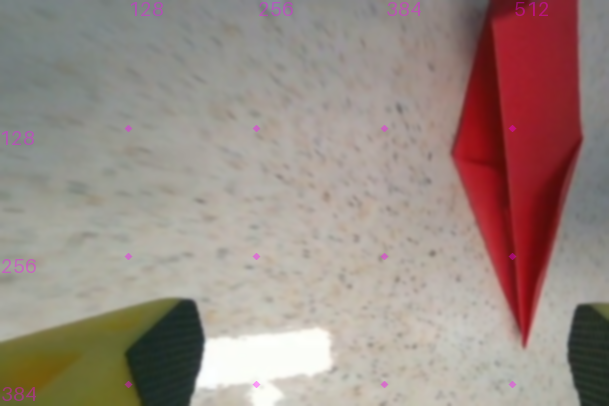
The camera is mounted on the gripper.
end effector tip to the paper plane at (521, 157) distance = 0.17 m
